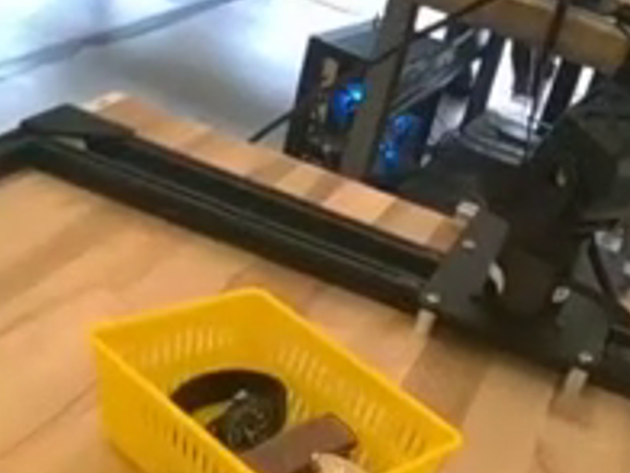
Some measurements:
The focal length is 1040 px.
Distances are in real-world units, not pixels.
Checking: how far is the spot at pixel [184, 11] from the spot at pixel [451, 281]? Roughly is fine.

About 3832 millimetres.

Is the spot at pixel [541, 435] nearer to the point the photo was taken from than the spot at pixel [126, 381]? Return a boolean.

False

How far into the scene is the spot at pixel [535, 223], counting from the camera? Roughly is fine.

About 663 millimetres.

At what distance from the camera does the spot at pixel [451, 281] appear? Roughly is fine.

About 696 millimetres.

Depth order question: does the spot at pixel [184, 11] come after the spot at pixel [229, 461] going away from the camera? Return a boolean.

True

